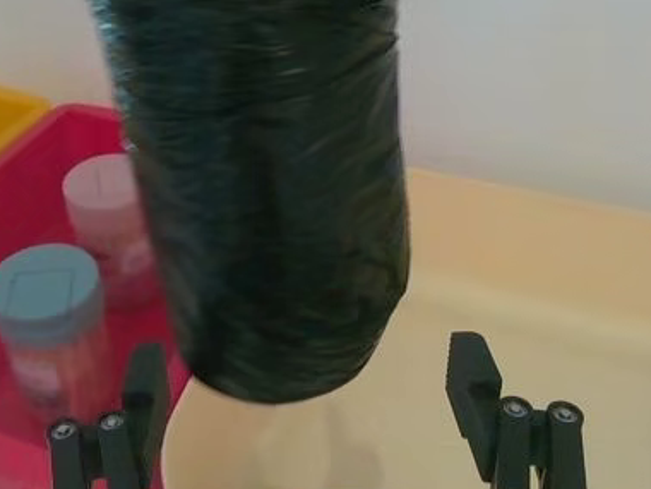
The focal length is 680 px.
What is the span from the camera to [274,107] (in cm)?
9.7

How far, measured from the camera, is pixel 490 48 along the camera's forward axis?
15.82 inches

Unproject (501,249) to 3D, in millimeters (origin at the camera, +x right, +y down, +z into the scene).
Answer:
(102, 3, 401)

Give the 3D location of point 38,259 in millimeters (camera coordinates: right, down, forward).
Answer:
(-131, 7, 299)

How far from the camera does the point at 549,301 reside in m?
0.41

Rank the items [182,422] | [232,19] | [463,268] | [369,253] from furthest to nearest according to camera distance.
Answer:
[463,268] > [182,422] > [369,253] > [232,19]

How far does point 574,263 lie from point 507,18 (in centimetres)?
14.5

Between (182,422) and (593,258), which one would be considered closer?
(182,422)

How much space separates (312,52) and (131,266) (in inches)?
11.58

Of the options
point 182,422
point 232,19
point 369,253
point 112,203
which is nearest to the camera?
point 232,19

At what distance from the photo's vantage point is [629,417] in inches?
14.27

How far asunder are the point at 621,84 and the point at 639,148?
0.142 feet

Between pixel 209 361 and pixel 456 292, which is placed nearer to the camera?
pixel 209 361

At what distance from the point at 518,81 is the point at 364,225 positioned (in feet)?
1.07

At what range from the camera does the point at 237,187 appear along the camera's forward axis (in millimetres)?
105

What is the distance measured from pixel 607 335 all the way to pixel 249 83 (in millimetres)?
358

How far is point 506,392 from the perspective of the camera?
37.1 cm

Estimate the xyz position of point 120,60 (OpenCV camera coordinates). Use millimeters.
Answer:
(-30, -27, 95)

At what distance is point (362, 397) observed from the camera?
1.189 feet

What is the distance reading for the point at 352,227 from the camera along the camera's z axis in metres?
0.12

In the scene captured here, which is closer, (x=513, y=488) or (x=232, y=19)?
(x=232, y=19)

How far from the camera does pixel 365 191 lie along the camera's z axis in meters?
0.11

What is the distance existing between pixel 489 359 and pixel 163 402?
0.08m
